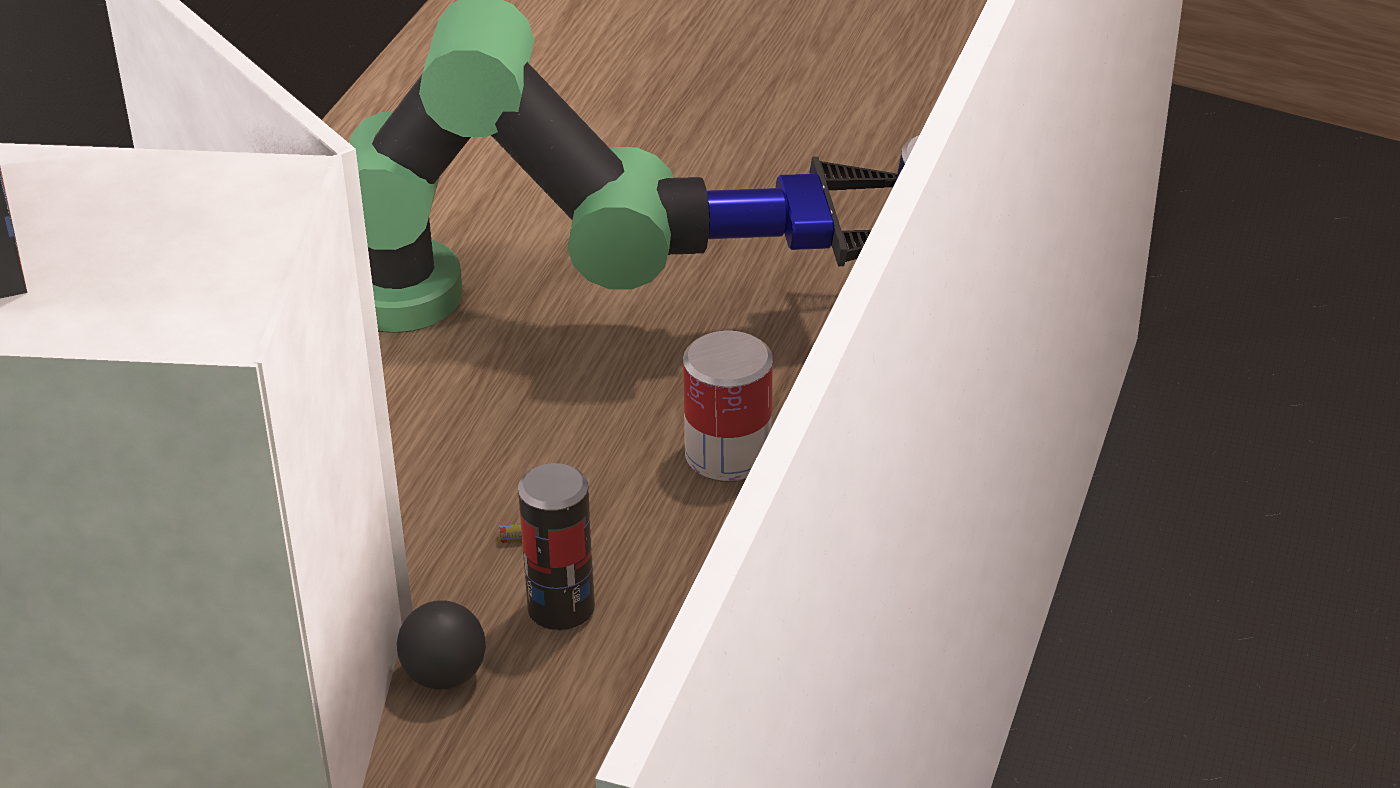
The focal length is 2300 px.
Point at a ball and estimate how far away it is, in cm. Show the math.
Pixel: (441, 645)
Endpoints: (421, 605), (460, 684)
Size in pixels = √((460 − 421)² + (684 − 605)²) = 88 px
Physical size ≈ 6.6 cm
Distance = focal length × physical size ÷ size in pixels = 2300 × 6.6 ÷ 88 = 172.5 cm
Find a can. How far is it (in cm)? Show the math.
Pixel: (557, 546)
Endpoints: (523, 548), (591, 545)
Size in pixels = √((591 − 523)² + (548 − 545)²) = 68 px
Physical size ≈ 5.2 cm
Distance = focal length × physical size ÷ size in pixels = 2300 × 5.2 ÷ 68 = 175.9 cm
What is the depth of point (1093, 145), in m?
2.407
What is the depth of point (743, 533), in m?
1.294
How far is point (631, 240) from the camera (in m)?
1.959
